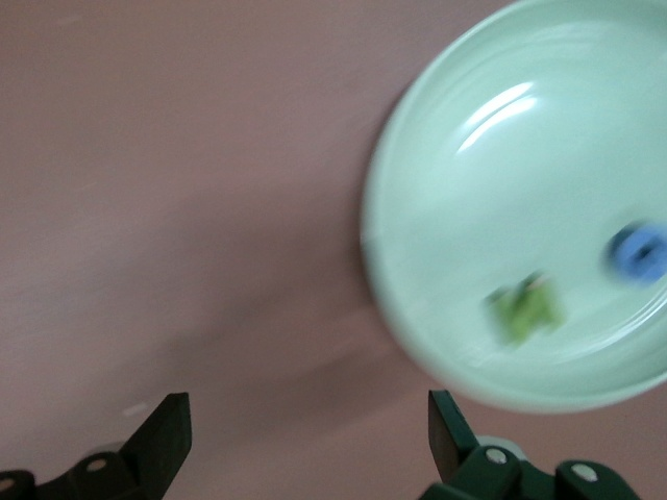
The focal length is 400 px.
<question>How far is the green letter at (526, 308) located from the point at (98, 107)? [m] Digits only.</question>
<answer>0.249</answer>
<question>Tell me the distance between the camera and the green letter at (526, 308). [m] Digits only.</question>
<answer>0.220</answer>
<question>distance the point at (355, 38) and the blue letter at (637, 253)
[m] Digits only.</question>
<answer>0.184</answer>
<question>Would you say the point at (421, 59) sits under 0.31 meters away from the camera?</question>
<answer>Yes</answer>
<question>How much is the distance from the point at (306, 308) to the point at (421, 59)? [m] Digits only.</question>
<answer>0.142</answer>
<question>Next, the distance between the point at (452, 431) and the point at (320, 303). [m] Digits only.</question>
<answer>0.117</answer>
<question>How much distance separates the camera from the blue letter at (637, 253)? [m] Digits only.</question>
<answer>0.211</answer>
